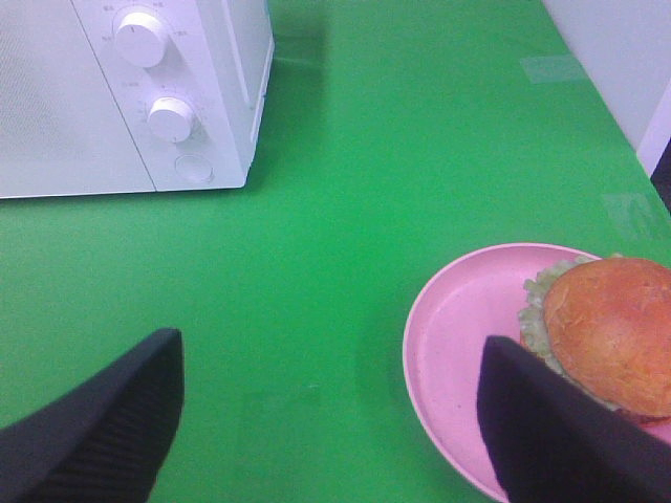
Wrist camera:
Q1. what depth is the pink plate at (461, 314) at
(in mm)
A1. 418 millimeters

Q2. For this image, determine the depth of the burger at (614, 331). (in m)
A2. 0.296 meters

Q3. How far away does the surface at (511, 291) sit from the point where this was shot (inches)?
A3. 16.9 inches

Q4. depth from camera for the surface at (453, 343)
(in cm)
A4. 40.3 centimeters

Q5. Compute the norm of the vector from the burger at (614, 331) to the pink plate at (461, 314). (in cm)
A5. 13.5 centimeters

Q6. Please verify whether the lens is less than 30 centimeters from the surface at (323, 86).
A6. no

